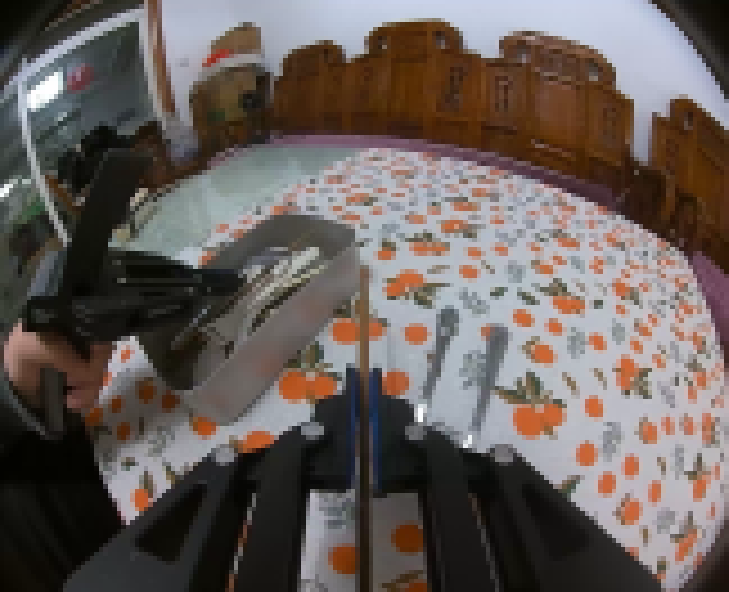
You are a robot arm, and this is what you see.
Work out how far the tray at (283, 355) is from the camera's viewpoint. Approx. 21.2 centimeters
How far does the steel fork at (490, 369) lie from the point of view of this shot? Approx. 20.2 centimeters
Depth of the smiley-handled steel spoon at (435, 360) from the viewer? Approx. 21.4 centimeters
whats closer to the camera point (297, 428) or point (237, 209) Point (297, 428)
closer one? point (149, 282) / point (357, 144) Point (149, 282)
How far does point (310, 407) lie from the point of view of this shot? Approx. 19.5 centimeters
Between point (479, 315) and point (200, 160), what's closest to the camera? Point (479, 315)
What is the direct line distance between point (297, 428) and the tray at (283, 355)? Approx. 14.0 centimeters
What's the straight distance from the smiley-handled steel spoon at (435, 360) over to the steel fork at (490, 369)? Approx. 4.5 centimeters
